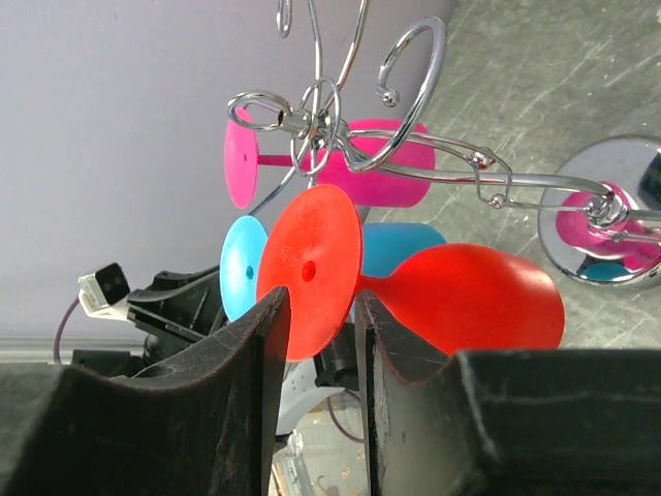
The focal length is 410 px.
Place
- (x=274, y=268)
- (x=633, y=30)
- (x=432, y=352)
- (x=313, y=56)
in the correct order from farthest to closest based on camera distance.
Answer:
(x=313, y=56)
(x=633, y=30)
(x=274, y=268)
(x=432, y=352)

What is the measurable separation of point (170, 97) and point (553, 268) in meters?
0.554

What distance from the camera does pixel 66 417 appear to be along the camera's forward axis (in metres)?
0.032

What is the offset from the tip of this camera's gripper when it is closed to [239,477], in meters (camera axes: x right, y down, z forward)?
(-0.016, 0.027, -0.073)

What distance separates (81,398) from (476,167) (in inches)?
9.73

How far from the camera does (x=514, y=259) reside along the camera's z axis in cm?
23.1

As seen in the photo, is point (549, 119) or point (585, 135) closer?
point (585, 135)

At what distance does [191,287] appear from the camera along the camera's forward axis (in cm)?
42.2

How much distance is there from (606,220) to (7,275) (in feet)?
2.706

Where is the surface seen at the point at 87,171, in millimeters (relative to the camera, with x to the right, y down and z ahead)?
(-375, -111, 601)

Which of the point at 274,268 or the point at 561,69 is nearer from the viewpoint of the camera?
the point at 274,268

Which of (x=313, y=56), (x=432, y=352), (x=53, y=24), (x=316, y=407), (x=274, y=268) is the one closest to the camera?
(x=432, y=352)

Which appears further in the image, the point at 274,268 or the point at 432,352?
the point at 274,268

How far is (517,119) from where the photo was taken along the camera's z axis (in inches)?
19.47

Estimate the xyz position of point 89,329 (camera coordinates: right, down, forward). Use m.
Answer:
(-0.461, 0.155, 0.744)

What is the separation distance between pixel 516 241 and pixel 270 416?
44.0cm

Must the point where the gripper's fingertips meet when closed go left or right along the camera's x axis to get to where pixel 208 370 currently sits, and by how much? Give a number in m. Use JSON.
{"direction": "left", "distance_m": 0.021}

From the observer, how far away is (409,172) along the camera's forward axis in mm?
306

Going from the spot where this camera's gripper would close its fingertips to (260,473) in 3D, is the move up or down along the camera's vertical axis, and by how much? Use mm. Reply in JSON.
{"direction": "down", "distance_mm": 34}

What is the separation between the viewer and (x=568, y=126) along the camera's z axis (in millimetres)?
435

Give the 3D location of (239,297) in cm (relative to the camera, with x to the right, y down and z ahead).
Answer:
(-6.6, 3.4, 26.9)

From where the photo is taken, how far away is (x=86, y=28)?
0.513 m

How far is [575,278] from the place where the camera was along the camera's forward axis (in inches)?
15.34

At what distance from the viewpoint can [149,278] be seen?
28.79 inches

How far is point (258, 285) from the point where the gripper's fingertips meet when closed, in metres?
0.058

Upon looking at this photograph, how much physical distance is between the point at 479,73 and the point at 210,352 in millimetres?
586

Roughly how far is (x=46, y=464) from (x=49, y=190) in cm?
70.6
